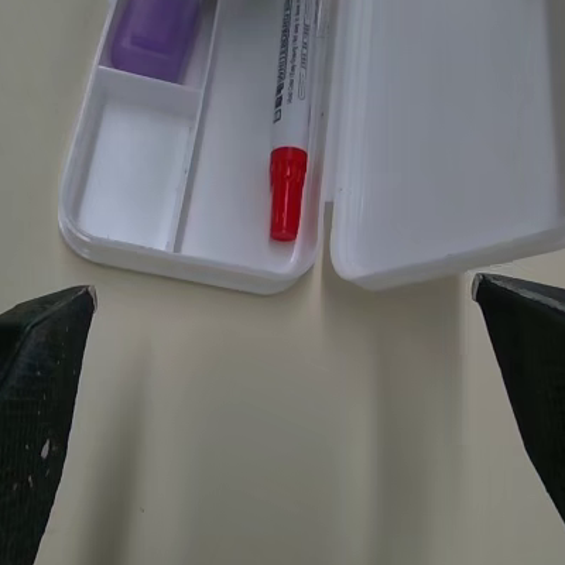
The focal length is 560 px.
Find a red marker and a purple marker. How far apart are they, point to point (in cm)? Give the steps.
Red marker: at (300, 14), depth ≈ 21.8 cm
Purple marker: at (158, 23), depth ≈ 19.6 cm
Offset in the image plane ≈ 5.4 cm
Depth offset = 21.8 - 19.6 = 2.2 cm
Total distance = √(offset in the image plane² + depth offset²) = √(5.4² + 2.2²) = 5.8 cm
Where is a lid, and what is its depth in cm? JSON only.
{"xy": [478, 113], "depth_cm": 14.9}
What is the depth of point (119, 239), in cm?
18.4
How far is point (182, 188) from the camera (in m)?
0.192
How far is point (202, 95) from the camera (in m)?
0.199
